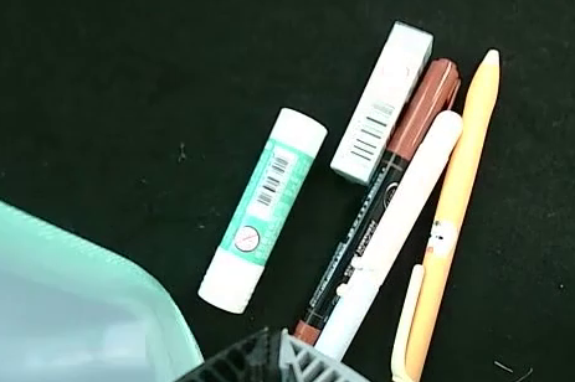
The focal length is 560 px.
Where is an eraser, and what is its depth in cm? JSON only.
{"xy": [383, 102], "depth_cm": 22.5}
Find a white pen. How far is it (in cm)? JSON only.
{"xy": [406, 204], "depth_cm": 22.3}
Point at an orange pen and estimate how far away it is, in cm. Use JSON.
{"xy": [456, 204], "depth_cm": 22.1}
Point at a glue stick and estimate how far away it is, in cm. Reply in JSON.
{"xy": [262, 208], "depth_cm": 22.4}
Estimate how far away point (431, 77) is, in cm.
22.4
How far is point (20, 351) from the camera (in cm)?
24.8
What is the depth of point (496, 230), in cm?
22.9
